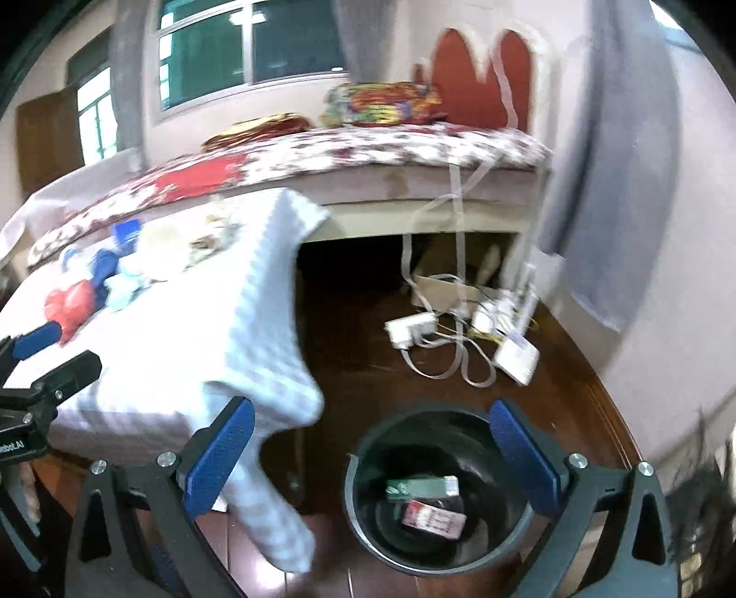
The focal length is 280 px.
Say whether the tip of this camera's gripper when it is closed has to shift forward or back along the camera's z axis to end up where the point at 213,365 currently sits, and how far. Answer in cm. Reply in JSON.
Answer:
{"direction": "forward", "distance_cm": 5.8}

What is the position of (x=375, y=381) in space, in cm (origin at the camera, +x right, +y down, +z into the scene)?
(1.1, 16.1, 70.5)

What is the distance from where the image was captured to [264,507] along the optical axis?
0.634 feet

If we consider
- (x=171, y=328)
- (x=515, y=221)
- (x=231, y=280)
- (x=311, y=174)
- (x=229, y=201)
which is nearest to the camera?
(x=171, y=328)

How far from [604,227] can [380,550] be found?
580 millimetres

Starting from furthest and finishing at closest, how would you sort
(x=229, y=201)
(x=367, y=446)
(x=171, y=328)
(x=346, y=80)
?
(x=346, y=80) > (x=229, y=201) > (x=367, y=446) > (x=171, y=328)

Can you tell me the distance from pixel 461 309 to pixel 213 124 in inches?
88.29

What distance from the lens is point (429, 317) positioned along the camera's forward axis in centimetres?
78.1

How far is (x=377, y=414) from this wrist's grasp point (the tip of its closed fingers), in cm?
53.6

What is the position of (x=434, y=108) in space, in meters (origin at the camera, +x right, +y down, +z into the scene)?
(0.308, -1.024, 1.088)

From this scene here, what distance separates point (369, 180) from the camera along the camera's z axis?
0.620m

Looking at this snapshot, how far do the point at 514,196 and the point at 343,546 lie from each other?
0.959m

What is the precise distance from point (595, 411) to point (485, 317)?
17.57 inches

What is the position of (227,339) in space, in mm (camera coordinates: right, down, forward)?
(-118, 18, 212)

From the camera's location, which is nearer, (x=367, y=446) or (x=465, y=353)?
(x=367, y=446)

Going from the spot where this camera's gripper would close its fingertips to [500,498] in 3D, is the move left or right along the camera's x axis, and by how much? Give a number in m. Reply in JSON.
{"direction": "right", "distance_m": 0.200}

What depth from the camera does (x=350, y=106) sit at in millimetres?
1142

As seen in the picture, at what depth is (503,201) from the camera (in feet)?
2.305

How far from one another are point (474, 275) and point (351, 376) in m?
0.566

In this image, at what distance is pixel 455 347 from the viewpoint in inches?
30.64

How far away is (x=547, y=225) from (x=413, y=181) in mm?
337

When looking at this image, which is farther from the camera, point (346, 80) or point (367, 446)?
point (346, 80)

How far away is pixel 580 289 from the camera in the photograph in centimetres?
43.4

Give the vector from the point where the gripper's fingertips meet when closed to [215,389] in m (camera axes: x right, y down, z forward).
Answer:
(-0.116, 0.017, 0.052)

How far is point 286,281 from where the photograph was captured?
1.411ft

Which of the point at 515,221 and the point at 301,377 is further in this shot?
the point at 515,221

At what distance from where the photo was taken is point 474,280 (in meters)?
0.939
